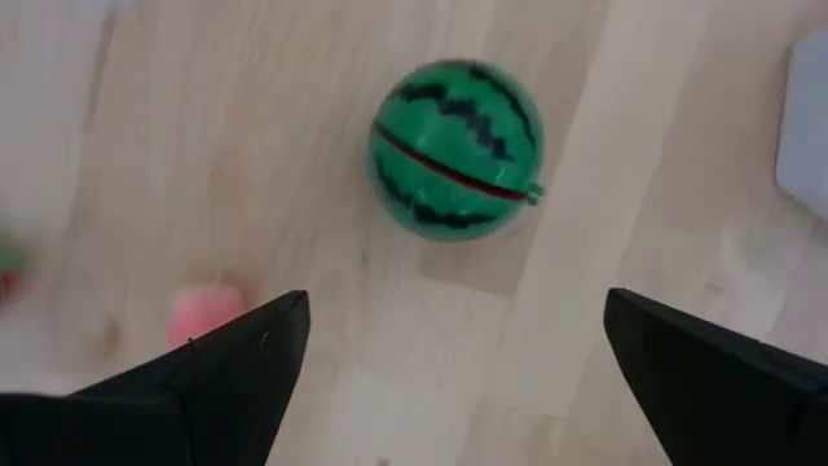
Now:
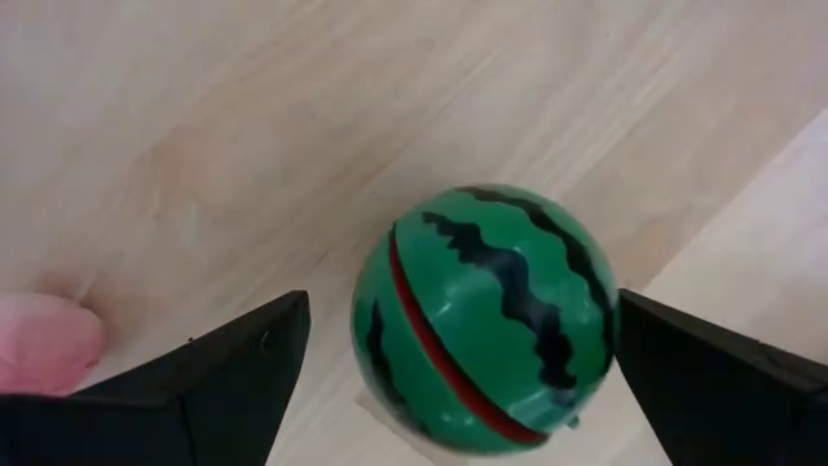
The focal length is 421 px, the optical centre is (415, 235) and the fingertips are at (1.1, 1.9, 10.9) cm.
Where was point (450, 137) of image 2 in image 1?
[382, 65]
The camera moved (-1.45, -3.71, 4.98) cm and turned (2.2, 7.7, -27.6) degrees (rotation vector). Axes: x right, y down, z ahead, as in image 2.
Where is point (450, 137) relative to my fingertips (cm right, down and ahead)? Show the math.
In image 1: (382, 65)
Lens distortion: small
Without the rotation = (382, 65) rotated by (-2.2, -7.7, 27.6) degrees = (406, 73)
Disparity in y = 73 - 137 = -64 px
Pixels from centre = 73 - 235 = -162 px
Depth = (focal length * move down - pixels from centre * move ahead) / disparity = (421 * (-3.71) - (-162) * 4.98) / (-64) = (-1561.91 - (-806.76)) / (-64) = -755.15 / (-64) = 11.8 cm
Right of the camera = (x - centre x) * depth / focal length = (450 - 415) * 11.8 / 421 = 1.0 cm
Down from the camera = (y - centre y) * depth / focal length = (137 - 235) * 11.8 / 421 = -2.7 cm
Offset = (right, down, depth) - fingertips = (1.0, -2.7, 11.8) - (1.1, 1.9, 10.9) = (-0.1, -4.6, 0.9) cm
Between the fingers? no
